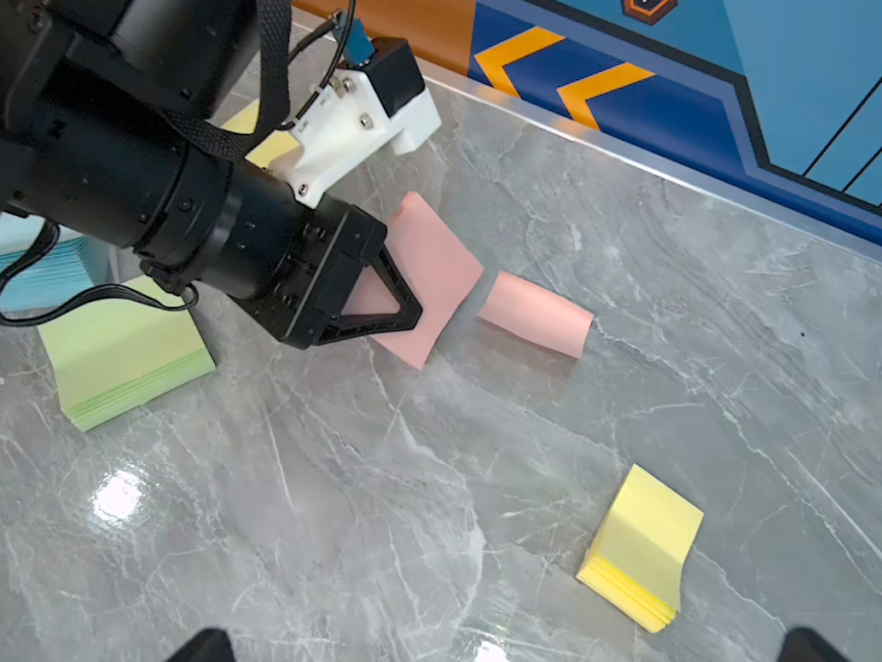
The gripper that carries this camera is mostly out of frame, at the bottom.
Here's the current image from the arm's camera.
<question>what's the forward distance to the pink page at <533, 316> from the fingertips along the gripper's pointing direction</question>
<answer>31.0 centimetres in the pointing direction.</answer>
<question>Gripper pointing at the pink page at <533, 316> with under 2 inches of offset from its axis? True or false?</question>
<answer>False.</answer>
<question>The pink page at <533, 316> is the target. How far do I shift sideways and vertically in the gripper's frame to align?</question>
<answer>You'd move 1.6 centimetres to the right and 8.6 centimetres down.</answer>
